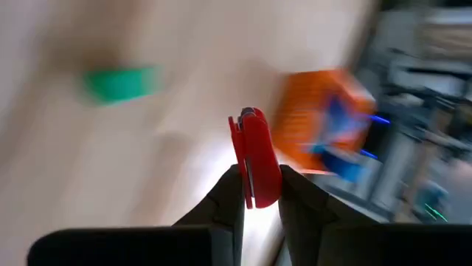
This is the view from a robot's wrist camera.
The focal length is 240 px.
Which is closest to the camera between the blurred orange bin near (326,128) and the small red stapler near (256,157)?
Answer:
the small red stapler
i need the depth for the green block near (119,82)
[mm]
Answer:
134 mm
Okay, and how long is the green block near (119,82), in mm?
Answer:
44 mm
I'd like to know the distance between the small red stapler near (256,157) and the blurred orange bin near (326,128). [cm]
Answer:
19.8 cm
